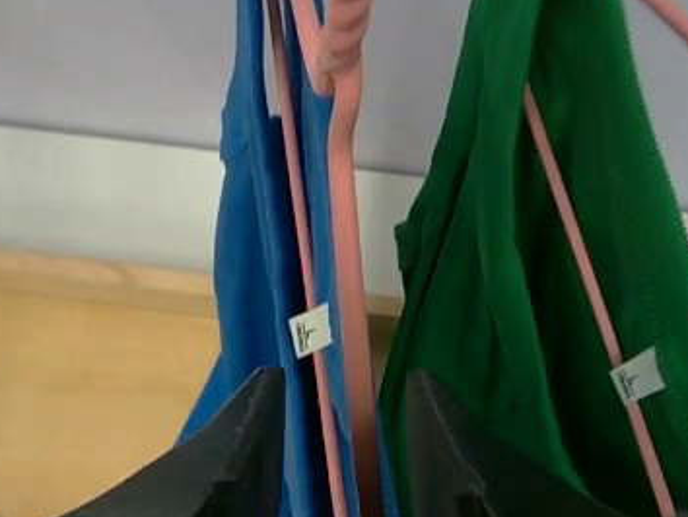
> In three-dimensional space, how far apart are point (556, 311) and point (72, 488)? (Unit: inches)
16.0 in.
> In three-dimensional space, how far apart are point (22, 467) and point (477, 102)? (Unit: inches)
17.2 in.
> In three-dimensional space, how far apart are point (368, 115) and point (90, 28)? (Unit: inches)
8.3 in.
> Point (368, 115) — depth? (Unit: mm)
595 mm.
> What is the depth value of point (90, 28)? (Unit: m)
0.534 m.
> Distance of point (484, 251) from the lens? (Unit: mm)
271 mm.
